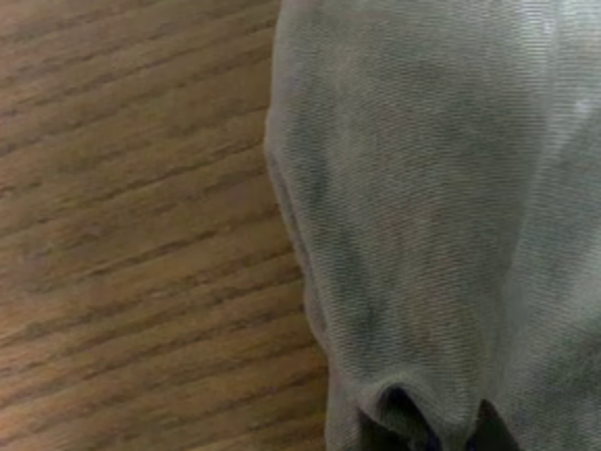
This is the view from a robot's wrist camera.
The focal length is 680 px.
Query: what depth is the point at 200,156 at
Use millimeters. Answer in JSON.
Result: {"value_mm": 125}
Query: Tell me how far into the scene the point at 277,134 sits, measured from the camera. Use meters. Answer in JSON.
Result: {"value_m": 0.115}
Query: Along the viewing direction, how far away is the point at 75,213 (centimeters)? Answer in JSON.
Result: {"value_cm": 12.8}
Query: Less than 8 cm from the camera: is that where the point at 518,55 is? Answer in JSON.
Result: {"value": false}
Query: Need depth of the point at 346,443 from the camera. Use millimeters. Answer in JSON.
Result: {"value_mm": 104}
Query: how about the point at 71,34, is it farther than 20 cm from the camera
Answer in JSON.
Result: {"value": false}
